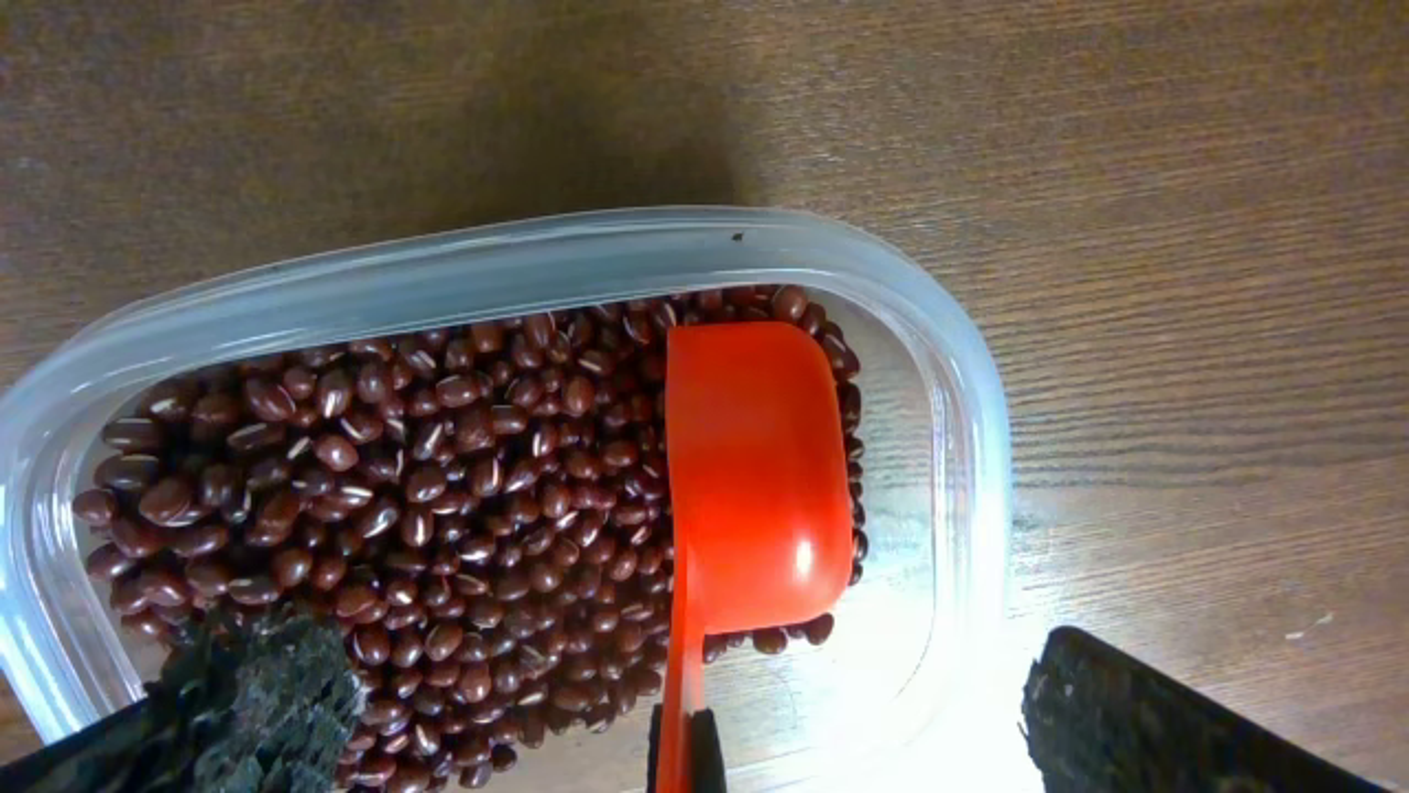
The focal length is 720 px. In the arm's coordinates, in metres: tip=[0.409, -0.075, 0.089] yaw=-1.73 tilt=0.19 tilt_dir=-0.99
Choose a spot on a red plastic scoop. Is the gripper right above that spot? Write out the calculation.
Red plastic scoop: at (760, 498)
Spot straight below the gripper: (662, 493)
Gap right in the image: about 0.015 m
Gap up in the image: about 0.008 m
Image right, in the arm's axes = (cos(yaw), sin(yaw)) = (cos(-1.73), sin(-1.73)) = (-0.159, -0.987)
Image up, in the arm's axes = (-sin(yaw), cos(yaw)) = (0.987, -0.159)
Move = gap right * image right + gap up * image up = 0.015 * (-0.159, -0.987) + 0.008 * (0.987, -0.159) = (0.006, -0.016) m
Goal = tip + move = (0.409, -0.075) + (0.006, -0.016) = (0.415, -0.091) m
Distance to move = sqrt(0.006^2 + (-0.016)^2) = 0.017 m
Lined up (within 0.02 m)? 0.017 < 0.02, so yes
